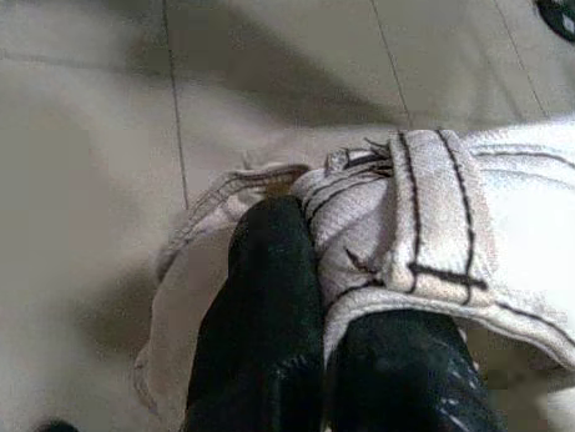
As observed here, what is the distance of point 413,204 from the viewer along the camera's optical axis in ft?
0.229

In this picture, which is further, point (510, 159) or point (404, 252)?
point (510, 159)

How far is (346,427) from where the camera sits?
2.50 inches

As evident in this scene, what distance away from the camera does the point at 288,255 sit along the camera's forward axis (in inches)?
2.63

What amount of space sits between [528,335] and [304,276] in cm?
3.2

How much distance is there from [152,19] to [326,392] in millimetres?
998

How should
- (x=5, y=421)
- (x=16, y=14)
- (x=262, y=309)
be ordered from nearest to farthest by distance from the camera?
(x=262, y=309) < (x=5, y=421) < (x=16, y=14)

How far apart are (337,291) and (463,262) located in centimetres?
1.6

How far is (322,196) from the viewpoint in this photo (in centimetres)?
8.2

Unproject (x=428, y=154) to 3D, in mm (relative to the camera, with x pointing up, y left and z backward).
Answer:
(9, -22, -78)

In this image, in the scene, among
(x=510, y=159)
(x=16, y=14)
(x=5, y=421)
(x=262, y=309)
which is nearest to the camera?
(x=262, y=309)

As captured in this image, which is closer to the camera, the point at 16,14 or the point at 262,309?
the point at 262,309

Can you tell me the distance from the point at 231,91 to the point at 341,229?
932mm

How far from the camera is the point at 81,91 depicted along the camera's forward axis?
830 millimetres

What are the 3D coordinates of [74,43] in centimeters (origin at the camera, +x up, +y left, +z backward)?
(29.8, 36.9, -85.2)

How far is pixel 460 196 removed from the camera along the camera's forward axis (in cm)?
7.1

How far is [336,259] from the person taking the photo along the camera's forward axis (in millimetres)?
69

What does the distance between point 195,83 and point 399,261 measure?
36.47 inches

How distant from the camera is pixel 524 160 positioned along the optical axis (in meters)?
0.095

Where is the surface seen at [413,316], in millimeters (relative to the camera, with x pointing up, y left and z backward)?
(-12, -15, -62)

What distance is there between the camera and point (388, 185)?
0.077 meters

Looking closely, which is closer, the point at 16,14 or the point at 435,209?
the point at 435,209

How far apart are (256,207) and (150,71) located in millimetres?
890
